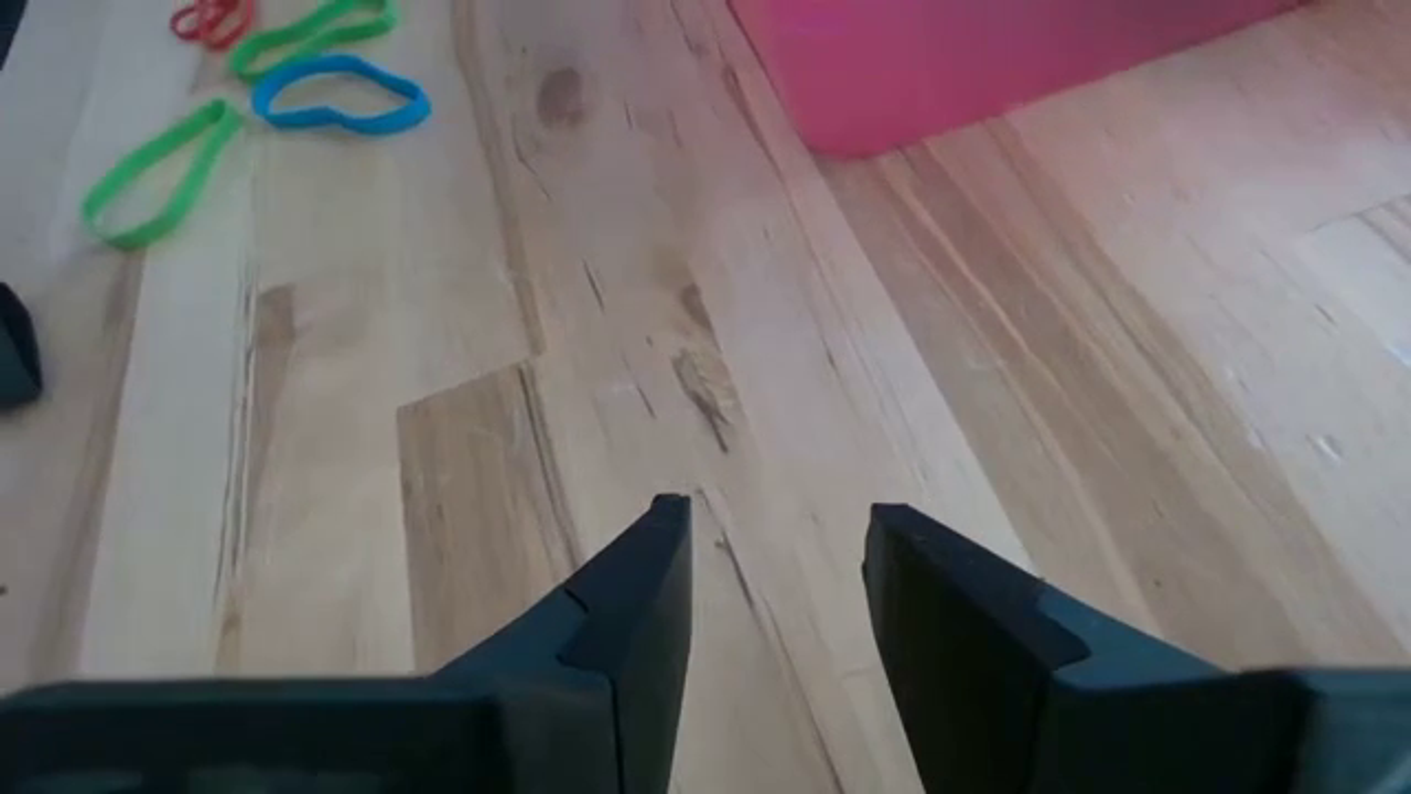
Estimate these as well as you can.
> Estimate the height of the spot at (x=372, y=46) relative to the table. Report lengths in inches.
0.0in
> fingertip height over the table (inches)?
1.8in
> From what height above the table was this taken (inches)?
5.9in
